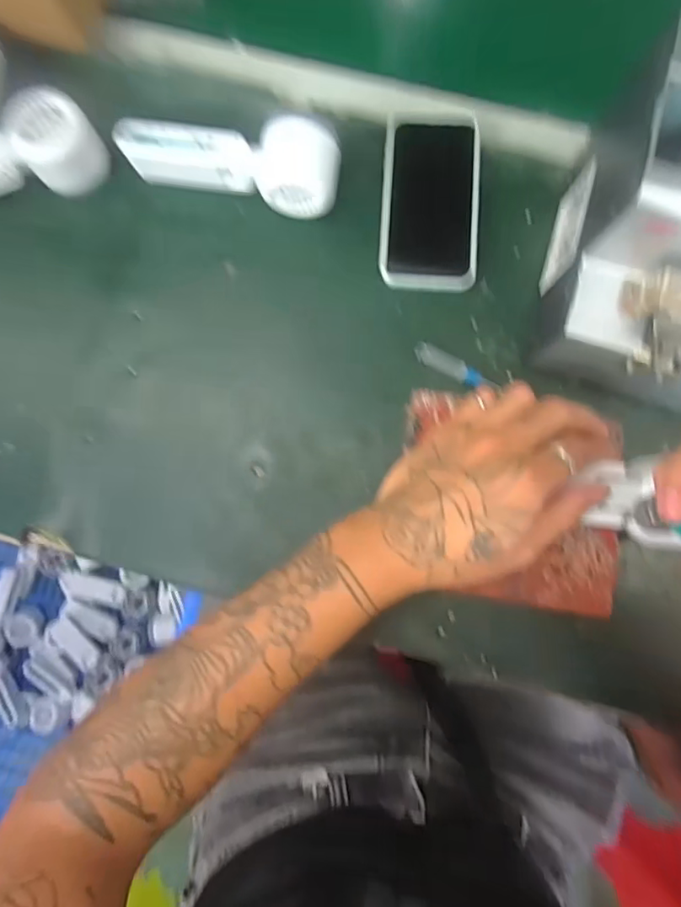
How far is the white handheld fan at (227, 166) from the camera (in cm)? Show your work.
Opposite edges: (114, 126), (339, 181)
Actual size across the view ≈ 18.2 cm
Size in the image = √((339 - 114)² + (181 - 126)²) = 232 px
Focal length ≈ 540 px
Depth = focal length · actual size / size in the image = 540 · 18.2 / 232 = 42.4 cm
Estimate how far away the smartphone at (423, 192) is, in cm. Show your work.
Opposite edges: (433, 115), (426, 291)
Actual size across the view ≈ 14.3 cm
Size in the image = √((433 - 426)² + (291 - 115)²) = 176 px
Depth = focal length · actual size / size in the image = 540 · 14.3 / 176 = 43.9 cm
